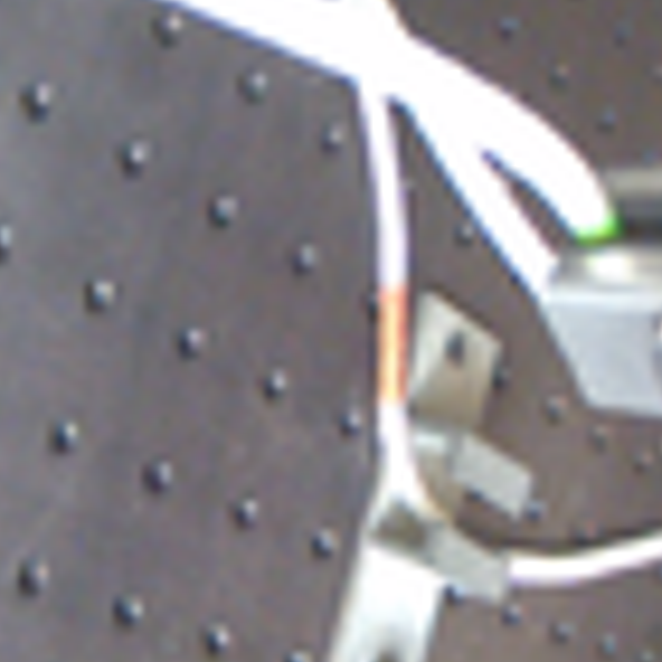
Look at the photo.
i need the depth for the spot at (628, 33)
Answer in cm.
32.0
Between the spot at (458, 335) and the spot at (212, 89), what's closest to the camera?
spot at (212, 89)
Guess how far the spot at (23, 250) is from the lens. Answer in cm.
20.6
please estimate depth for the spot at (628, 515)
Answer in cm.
32.7
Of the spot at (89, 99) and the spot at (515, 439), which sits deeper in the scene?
spot at (515, 439)
